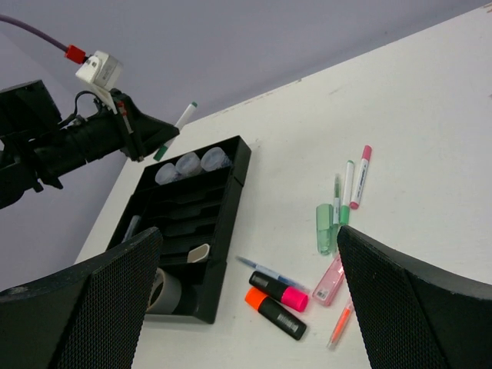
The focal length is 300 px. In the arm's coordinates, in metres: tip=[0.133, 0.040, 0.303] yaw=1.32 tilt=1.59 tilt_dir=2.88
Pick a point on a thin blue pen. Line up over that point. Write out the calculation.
Thin blue pen: pixel (260, 268)
Spot straight below the gripper: (390, 350)
Gap right in the picture ≈ -0.164 m
Gap up in the picture ≈ 0.142 m
Picture right, in the arm's axes = (cos(yaw), sin(yaw)) = (cos(1.32), sin(1.32)) = (0.248, 0.969)
Picture up, in the arm's axes = (-sin(yaw), cos(yaw)) = (-0.969, 0.248)
Move = gap right * picture right + gap up * picture up = -0.164 * (0.248, 0.969) + 0.142 * (-0.969, 0.248) = (-0.178, -0.124) m
New position = tip + move = (0.133, 0.040) + (-0.178, -0.124) = (-0.045, -0.084) m
Length of the move = sqrt((-0.178)^2 + (-0.124)^2) = 0.217 m
Lined up before the move (within 0.02 m)? 0.217 >= 0.02, so no
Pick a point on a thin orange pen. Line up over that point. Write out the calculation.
Thin orange pen: pixel (344, 318)
Spot straight below the gripper: (390, 350)
Gap right in the picture ≈ -0.045 m
Gap up in the picture ≈ 0.042 m
Picture right, in the arm's axes = (cos(yaw), sin(yaw)) = (cos(1.32), sin(1.32)) = (0.248, 0.969)
Picture up, in the arm's axes = (-sin(yaw), cos(yaw)) = (-0.969, 0.248)
Move = gap right * picture right + gap up * picture up = -0.045 * (0.248, 0.969) + 0.042 * (-0.969, 0.248) = (-0.052, -0.033) m
New position = tip + move = (0.133, 0.040) + (-0.052, -0.033) = (0.081, 0.007) m
Length of the move = sqrt((-0.052)^2 + (-0.033)^2) = 0.062 m
Lined up before the move (within 0.02 m)? 0.062 >= 0.02, so no
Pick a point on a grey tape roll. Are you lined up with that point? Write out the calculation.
Grey tape roll: pixel (164, 297)
Spot straight below the gripper: (390, 350)
Gap right in the picture ≈ -0.338 m
Gap up in the picture ≈ 0.117 m
Picture right, in the arm's axes = (cos(yaw), sin(yaw)) = (cos(1.32), sin(1.32)) = (0.248, 0.969)
Picture up, in the arm's axes = (-sin(yaw), cos(yaw)) = (-0.969, 0.248)
Move = gap right * picture right + gap up * picture up = -0.338 * (0.248, 0.969) + 0.117 * (-0.969, 0.248) = (-0.197, -0.299) m
New position = tip + move = (0.133, 0.040) + (-0.197, -0.299) = (-0.064, -0.259) m
Length of the move = sqrt((-0.197)^2 + (-0.299)^2) = 0.358 m
Lined up (within 0.02 m)? 0.358 >= 0.02, so no
